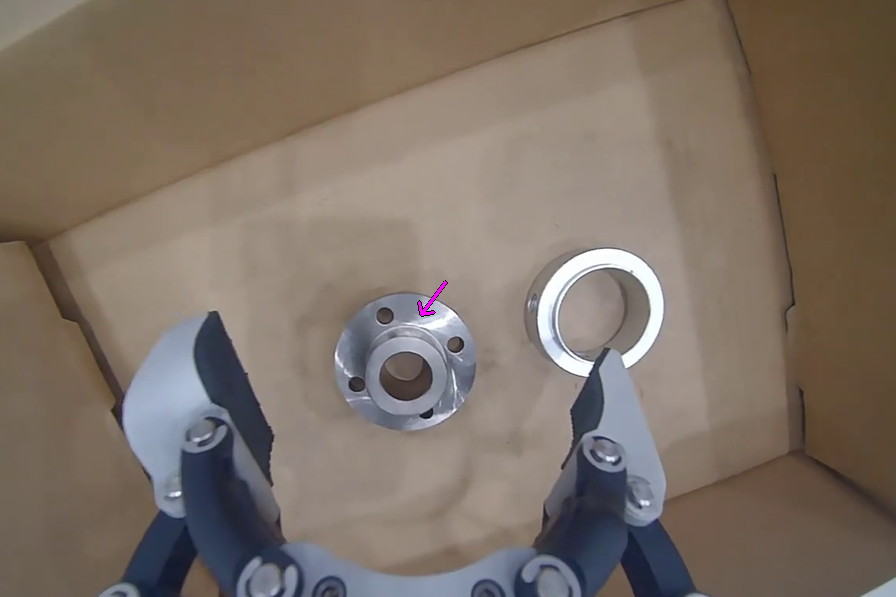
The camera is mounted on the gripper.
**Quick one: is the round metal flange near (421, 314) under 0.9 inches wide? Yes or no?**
No.

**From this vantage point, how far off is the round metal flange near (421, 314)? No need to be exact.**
6 inches.

